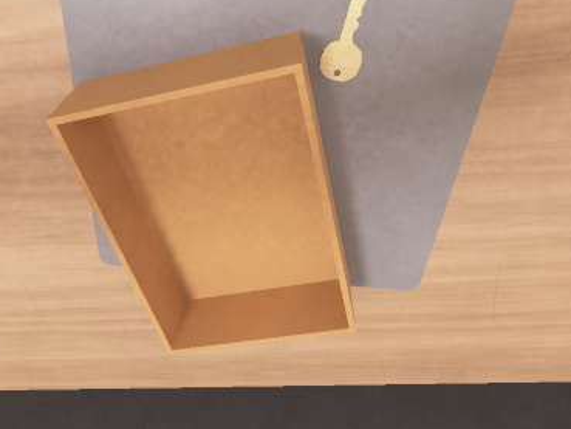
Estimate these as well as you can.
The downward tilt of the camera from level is 54°.
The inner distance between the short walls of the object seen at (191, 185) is 18.8 centimeters.
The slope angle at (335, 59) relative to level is 0°.
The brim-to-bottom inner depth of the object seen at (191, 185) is 5.0 centimeters.
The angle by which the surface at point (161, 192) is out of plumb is 90°.
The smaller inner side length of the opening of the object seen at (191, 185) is 13.2 centimeters.
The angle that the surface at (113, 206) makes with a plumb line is 0°.
